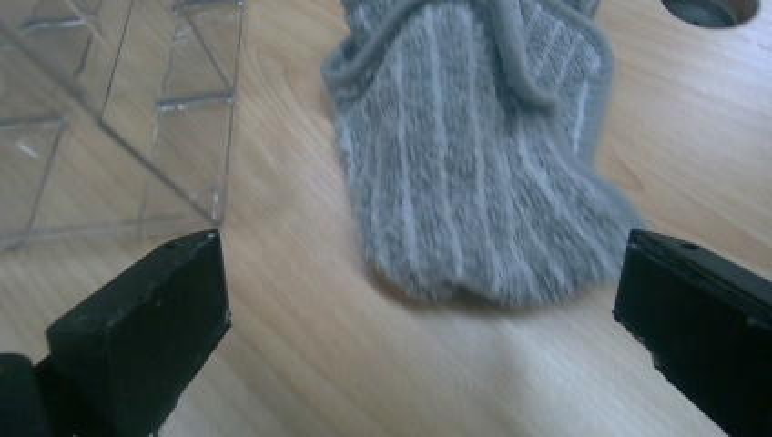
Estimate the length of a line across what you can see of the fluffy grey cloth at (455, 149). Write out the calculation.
Actual size ≈ 12.3 cm
Endpoints: (349, 168), (598, 124)
Size in pixels = √((598 − 349)² + (168 − 124)²) = 253 px
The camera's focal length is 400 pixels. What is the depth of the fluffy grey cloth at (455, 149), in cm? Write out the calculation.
Distance = focal length × actual size / size in pixels = 400 × 12.3 / 253 = 19.4 cm
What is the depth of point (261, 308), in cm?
16.7
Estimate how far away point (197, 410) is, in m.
0.15
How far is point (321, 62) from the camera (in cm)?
22.2
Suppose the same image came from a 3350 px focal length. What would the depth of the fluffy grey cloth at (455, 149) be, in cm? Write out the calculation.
Distance = focal length × actual size / size in pixels = 3350 × 12.3 / 253 = 162.9 cm
